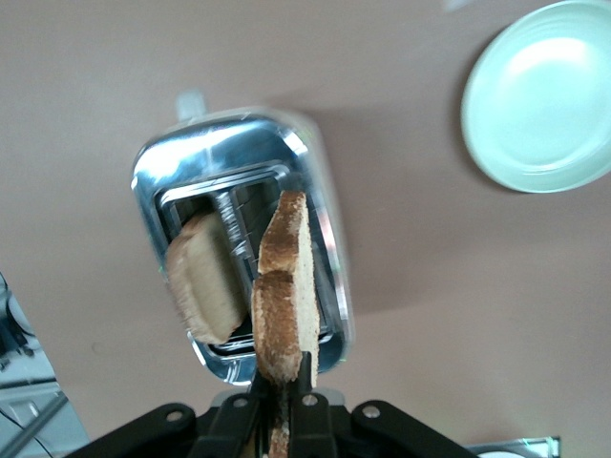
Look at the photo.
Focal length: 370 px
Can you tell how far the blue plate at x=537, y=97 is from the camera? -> Roughly 0.414 m from the viewpoint.
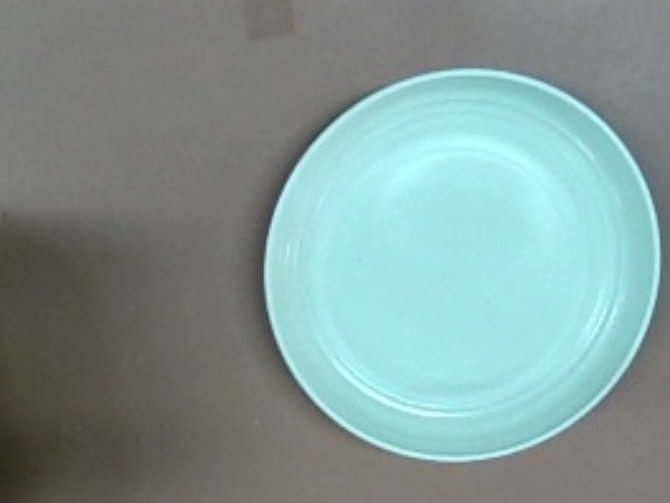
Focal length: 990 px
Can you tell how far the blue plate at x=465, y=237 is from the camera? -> Roughly 0.505 m from the viewpoint.
